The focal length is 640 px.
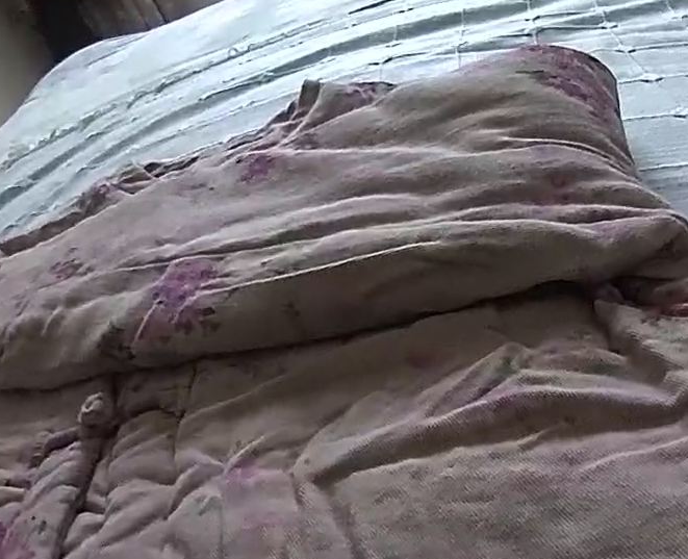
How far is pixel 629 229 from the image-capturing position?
227 millimetres

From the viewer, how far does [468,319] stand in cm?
24.1

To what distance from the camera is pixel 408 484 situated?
191 mm

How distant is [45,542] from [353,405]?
5.76 inches

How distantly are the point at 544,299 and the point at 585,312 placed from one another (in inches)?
0.68

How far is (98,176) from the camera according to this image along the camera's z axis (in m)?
0.676

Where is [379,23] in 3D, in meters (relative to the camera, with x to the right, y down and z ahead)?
(0.042, -0.327, 0.762)

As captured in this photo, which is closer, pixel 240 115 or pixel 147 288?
pixel 147 288

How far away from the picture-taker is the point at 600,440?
18.0 centimetres

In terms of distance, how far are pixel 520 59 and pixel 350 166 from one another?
4.85 inches

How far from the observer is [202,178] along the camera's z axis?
0.413 meters

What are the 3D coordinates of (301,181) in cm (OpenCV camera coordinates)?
(-2.3, -5.3, 34.1)

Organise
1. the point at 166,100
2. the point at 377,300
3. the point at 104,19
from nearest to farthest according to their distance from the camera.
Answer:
the point at 377,300
the point at 166,100
the point at 104,19

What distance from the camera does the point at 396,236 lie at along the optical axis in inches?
10.16

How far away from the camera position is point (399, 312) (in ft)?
0.819

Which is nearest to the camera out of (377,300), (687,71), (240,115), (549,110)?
(377,300)

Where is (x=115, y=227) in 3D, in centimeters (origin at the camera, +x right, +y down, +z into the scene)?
(-15.0, -3.9, 40.3)

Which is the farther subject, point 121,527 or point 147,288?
point 147,288

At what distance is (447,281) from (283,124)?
313mm

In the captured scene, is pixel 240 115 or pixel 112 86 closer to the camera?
pixel 240 115

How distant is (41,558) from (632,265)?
26.7cm

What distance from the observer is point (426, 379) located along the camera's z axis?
0.225 metres

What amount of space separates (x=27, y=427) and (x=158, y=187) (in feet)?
0.619
